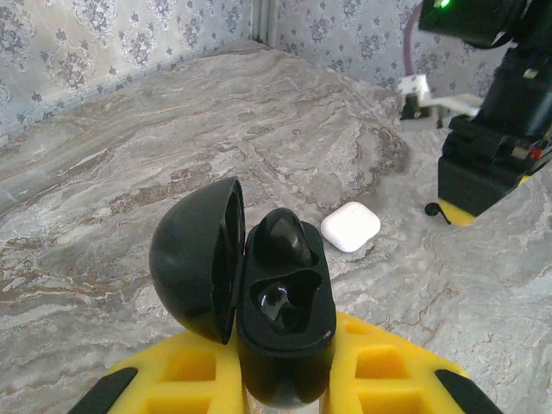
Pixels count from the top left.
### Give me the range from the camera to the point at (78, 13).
Its depth is about 43.9 cm.

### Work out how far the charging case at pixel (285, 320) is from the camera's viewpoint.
The camera is 6.9 cm from the charging case at pixel (285, 320).

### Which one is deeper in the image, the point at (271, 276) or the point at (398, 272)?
The point at (398, 272), by depth.

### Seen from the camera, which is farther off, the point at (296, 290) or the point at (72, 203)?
My answer is the point at (72, 203).

